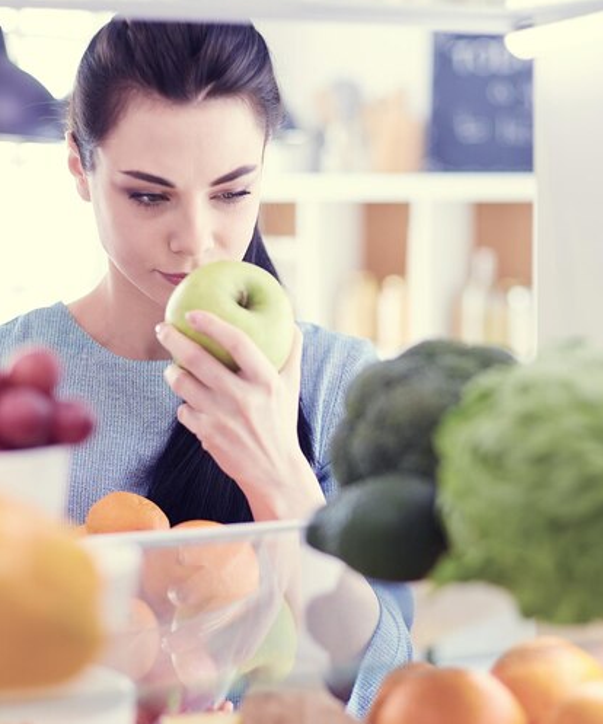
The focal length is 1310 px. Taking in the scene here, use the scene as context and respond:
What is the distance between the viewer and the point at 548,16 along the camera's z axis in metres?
0.85

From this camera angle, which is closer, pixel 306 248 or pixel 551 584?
pixel 551 584

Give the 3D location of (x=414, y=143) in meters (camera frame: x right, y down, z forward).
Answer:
(0.37, -0.72, 4.35)

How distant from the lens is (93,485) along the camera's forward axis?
4.94 ft

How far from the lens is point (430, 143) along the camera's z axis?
4332 mm

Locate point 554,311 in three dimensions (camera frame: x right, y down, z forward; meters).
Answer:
(0.17, -0.04, 0.90)

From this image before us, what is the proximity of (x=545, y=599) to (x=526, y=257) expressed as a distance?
3.88 metres

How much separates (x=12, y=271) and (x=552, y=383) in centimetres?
342

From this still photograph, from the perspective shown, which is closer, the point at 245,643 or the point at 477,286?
the point at 245,643

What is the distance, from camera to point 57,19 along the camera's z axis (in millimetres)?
3761

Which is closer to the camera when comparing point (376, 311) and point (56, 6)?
point (56, 6)

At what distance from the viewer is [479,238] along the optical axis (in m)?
4.41

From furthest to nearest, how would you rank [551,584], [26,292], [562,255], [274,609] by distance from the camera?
[26,292]
[562,255]
[274,609]
[551,584]

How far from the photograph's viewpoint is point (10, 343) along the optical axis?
5.53 ft

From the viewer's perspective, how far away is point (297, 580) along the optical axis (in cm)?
67

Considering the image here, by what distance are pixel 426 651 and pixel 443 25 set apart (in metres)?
0.39

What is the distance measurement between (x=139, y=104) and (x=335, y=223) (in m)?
2.99

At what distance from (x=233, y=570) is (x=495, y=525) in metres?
0.18

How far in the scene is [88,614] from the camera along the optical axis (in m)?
0.48

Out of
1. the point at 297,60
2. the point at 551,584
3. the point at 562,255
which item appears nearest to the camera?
the point at 551,584

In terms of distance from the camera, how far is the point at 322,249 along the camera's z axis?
14.3 ft

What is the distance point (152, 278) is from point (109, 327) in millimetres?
226

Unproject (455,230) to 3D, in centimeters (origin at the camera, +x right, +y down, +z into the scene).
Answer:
(51, -44, 435)
